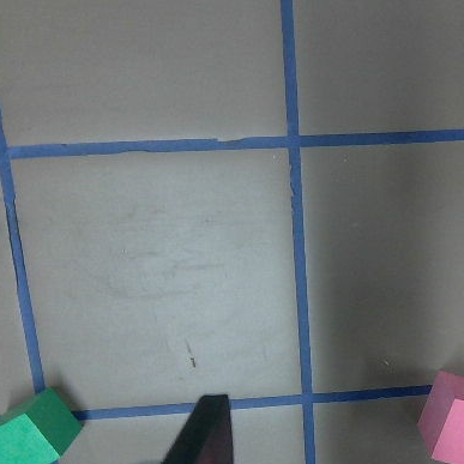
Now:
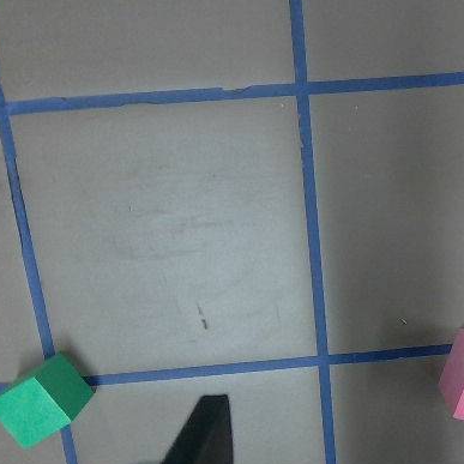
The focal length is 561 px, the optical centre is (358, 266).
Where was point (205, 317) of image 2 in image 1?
[194, 355]
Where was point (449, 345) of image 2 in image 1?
[428, 386]
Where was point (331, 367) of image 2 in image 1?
[315, 405]
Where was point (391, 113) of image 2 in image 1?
[378, 166]
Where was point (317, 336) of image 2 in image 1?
[302, 375]
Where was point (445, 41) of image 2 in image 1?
[430, 101]
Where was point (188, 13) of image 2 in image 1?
[187, 69]
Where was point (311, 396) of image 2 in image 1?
[294, 433]
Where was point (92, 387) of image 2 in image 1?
[81, 422]
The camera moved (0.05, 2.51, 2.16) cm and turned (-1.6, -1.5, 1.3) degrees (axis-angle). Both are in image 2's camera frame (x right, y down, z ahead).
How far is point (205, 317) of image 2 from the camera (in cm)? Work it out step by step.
Same point in image 1: (194, 355)
Lens distortion: small
Corrected for the turn = (194, 355) rotated by (1.6, 1.5, -1.3) degrees = (212, 342)
Parallax in y = 342 - 317 = 25 px
Pixels from centre = 342 - 266 = 76 px
Depth = (focal length * move down - pixels from centre * move ahead) / parallax = (561 * 2.51 - 76 * 2.16) / 25 = (1408.11 - 164.16) / 25 = 1243.95 / 25 = 49.8 cm
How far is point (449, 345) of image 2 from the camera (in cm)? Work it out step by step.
Same point in image 1: (428, 386)
Lens distortion: small
Corrected for the turn = (428, 386) rotated by (1.6, 1.5, -1.3) degrees = (445, 368)
Parallax in y = 368 - 345 = 23 px
Pixels from centre = 368 - 266 = 102 px
Depth = (focal length * move down - pixels from centre * move ahead) / parallax = (561 * 2.51 - 102 * 2.16) / 23 = (1408.11 - 220.32) / 23 = 1187.79 / 23 = 51.6 cm
